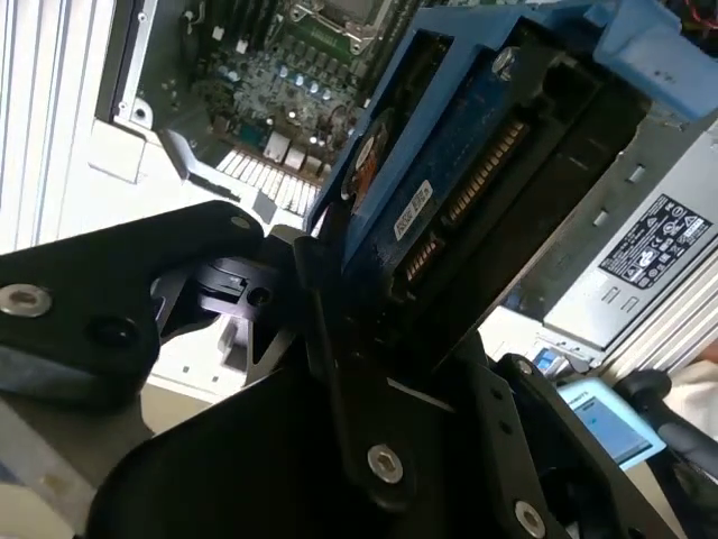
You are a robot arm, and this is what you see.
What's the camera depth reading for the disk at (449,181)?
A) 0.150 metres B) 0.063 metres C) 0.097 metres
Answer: C
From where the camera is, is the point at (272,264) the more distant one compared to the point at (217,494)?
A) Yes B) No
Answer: A
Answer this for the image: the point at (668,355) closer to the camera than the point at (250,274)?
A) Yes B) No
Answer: B
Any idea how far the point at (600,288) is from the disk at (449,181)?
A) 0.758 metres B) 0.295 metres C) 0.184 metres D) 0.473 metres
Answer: B
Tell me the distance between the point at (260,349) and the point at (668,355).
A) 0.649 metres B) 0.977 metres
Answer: A
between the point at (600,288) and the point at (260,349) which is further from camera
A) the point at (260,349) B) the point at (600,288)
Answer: B
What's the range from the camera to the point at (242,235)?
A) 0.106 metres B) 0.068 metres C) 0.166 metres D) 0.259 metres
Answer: A
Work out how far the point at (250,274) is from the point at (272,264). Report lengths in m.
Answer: 0.006 metres
